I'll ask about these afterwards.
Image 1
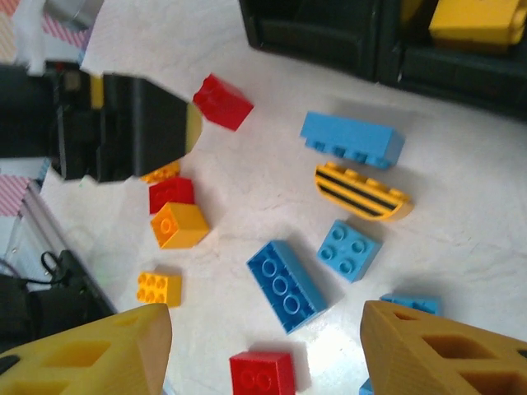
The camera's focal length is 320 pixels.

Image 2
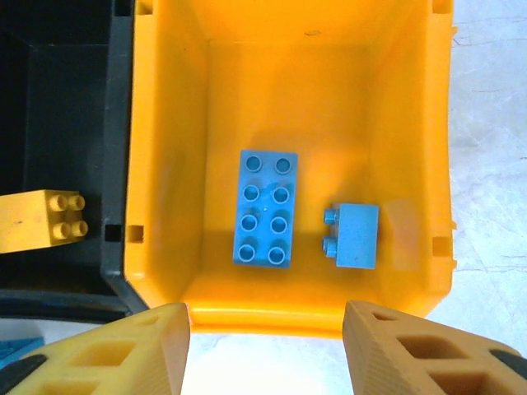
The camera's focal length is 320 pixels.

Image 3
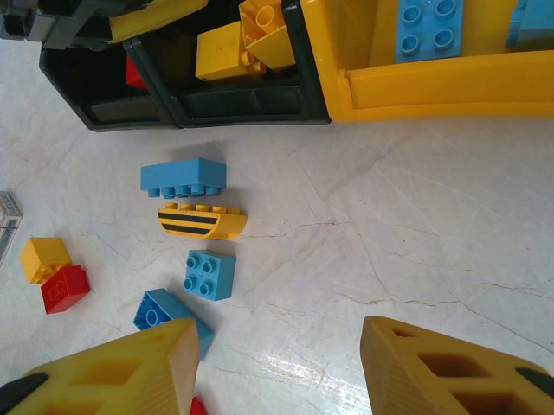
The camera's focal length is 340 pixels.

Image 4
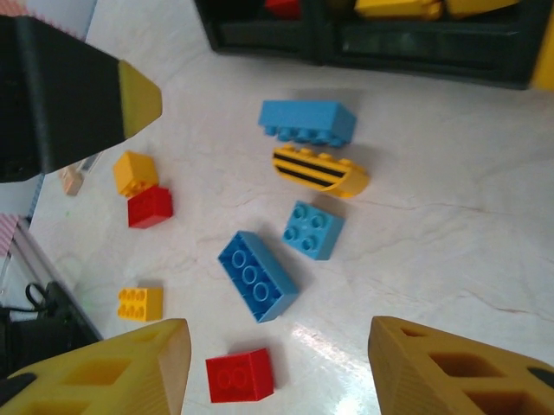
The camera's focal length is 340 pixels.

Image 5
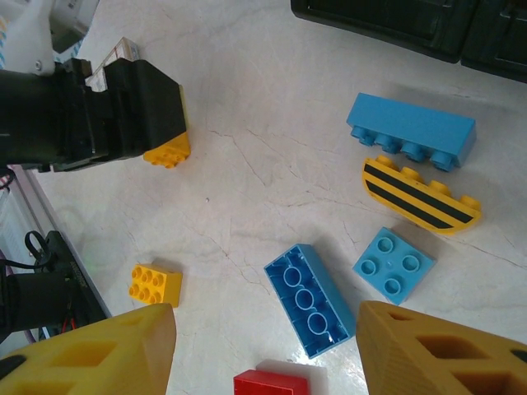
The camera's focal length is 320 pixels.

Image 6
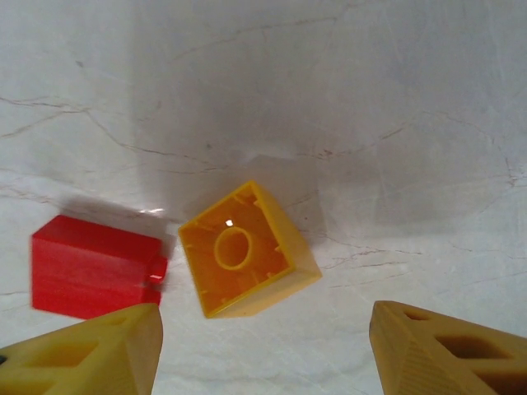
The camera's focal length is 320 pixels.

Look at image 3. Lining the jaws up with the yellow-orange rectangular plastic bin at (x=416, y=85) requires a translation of 7cm to the right and 5cm up.
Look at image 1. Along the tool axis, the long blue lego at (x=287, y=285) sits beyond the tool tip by 12cm.
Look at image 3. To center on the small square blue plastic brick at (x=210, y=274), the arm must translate left.
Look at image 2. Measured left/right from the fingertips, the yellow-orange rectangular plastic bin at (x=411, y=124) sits 6cm to the right.
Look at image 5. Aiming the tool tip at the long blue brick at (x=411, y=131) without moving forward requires 8cm to the right and 3cm up.
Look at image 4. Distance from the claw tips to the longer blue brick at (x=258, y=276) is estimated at 16cm.
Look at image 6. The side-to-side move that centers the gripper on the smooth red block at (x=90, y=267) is 6cm to the left.
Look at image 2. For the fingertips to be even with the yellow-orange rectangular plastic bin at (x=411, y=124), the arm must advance 6cm.
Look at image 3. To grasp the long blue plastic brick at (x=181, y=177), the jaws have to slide left.
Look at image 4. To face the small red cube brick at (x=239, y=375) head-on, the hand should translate 3cm to the left and 15cm down.
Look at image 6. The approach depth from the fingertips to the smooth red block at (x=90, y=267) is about 2cm.
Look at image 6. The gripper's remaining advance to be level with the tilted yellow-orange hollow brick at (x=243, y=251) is 2cm.
